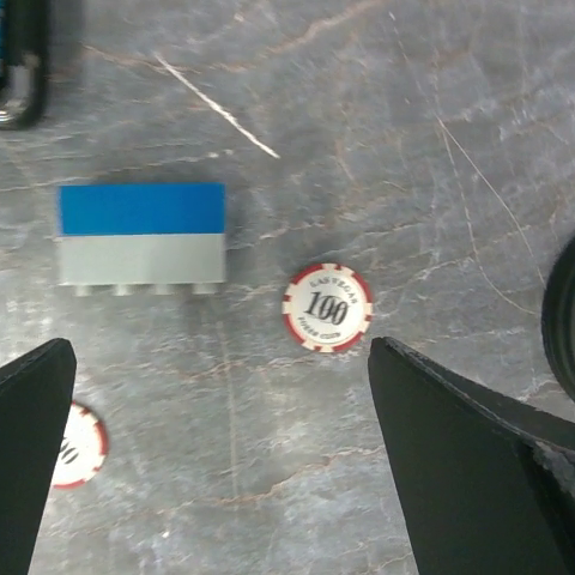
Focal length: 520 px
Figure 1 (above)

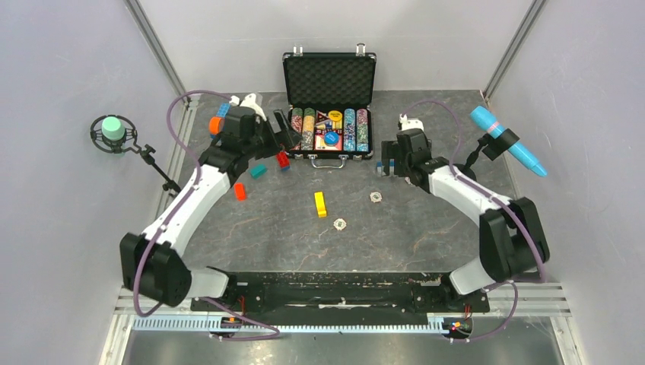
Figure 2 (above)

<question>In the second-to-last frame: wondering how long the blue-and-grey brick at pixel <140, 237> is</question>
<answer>About 2.5 inches.</answer>
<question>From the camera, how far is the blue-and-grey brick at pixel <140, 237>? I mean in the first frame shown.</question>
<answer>About 7.8 inches.</answer>
